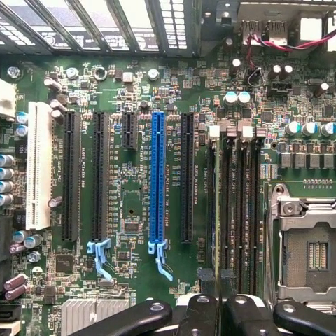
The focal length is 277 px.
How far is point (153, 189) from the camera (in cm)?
19.2
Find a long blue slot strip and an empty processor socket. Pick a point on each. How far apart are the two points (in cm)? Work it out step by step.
Long blue slot strip: at (157, 175), depth ~ 19.2 cm
Empty processor socket: at (318, 245), depth ~ 19.9 cm
Gap in the image plane ~ 12.6 cm
Depth gap = 19.9 - 19.2 = 0.7 cm
Total distance = sqrt(gap in the image plane**2 + depth gap**2) = sqrt(12.6**2 + 0.7**2) = 12.6 cm
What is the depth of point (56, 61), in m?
0.20
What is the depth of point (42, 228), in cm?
18.6
